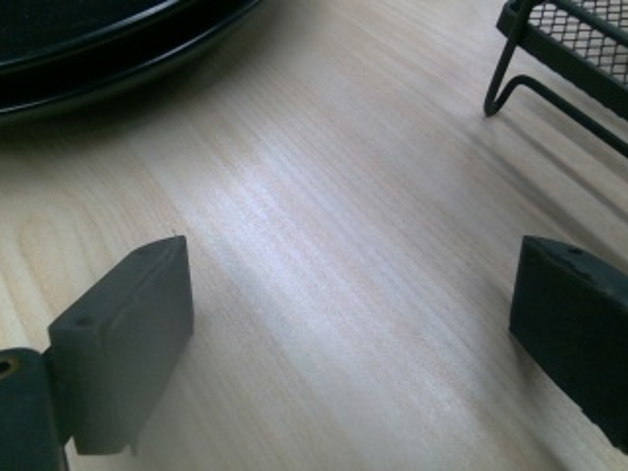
Checking the point at (442, 42) against the point at (548, 161), the one with less depth is the point at (548, 161).
Measured from the camera, the point at (40, 148) sits behind the point at (568, 287) by 5.7cm.
Of the two, the point at (340, 101) and the point at (413, 444), the farther is the point at (340, 101).
The vector from the point at (568, 287) to the point at (340, 101) has a length of 9.2cm.
